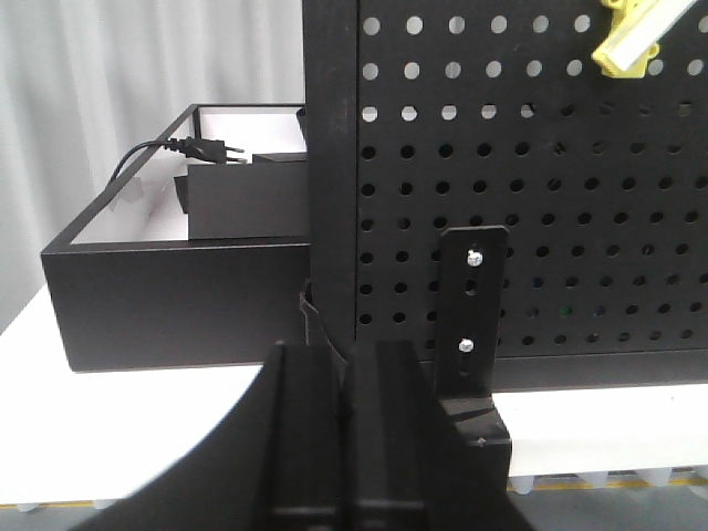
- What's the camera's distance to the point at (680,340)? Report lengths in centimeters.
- Approximately 27.0 cm.
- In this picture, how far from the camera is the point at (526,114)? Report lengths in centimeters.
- Somewhere near 22.0 cm.
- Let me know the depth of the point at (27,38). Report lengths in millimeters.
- Roughly 867 mm from the viewpoint.
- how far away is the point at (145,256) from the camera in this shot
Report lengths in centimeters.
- That's 26.8 cm.
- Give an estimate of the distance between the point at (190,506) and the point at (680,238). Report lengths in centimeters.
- Close to 25.0 cm.
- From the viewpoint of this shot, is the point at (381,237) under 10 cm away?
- No.
